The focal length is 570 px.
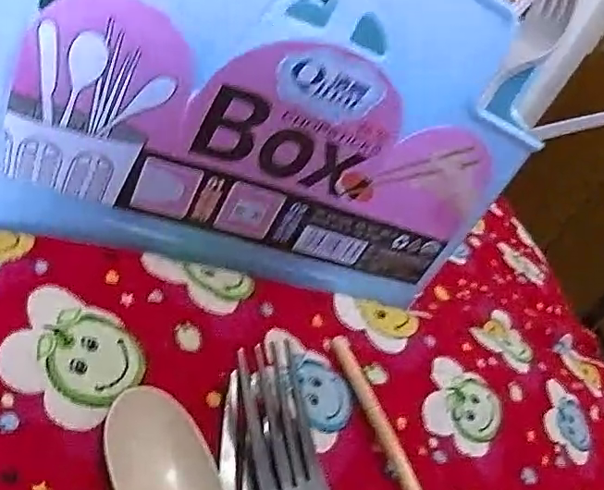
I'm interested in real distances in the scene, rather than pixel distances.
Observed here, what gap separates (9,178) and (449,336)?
179mm

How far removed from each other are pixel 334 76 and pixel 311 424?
10.4 centimetres

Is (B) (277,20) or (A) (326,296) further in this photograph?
(A) (326,296)

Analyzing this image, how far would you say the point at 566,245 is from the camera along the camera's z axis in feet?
3.389

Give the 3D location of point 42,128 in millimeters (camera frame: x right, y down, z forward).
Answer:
(-74, -39, 157)

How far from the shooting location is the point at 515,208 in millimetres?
1247

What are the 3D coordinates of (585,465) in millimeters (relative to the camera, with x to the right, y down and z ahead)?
(139, 92, 234)

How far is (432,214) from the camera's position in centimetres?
20.9

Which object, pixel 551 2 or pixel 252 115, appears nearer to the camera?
pixel 252 115

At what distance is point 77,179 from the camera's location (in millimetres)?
169

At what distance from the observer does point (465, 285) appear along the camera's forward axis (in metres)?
0.323

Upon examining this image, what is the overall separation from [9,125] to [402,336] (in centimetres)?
15.9

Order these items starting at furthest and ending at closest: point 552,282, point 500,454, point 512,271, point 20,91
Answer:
point 552,282, point 512,271, point 500,454, point 20,91

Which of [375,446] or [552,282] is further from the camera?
[552,282]

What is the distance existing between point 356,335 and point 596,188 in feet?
3.232

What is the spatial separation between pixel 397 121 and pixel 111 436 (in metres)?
0.124

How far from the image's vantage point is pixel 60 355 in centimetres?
13.7

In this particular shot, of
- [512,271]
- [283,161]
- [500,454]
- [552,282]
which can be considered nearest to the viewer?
[283,161]

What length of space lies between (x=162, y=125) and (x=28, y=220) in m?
0.056

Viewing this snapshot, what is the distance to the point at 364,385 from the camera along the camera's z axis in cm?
19.0

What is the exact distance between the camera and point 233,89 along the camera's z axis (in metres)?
0.159

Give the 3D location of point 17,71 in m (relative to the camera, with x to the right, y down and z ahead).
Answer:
(-0.077, -0.055, 0.145)

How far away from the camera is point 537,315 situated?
1.116 feet
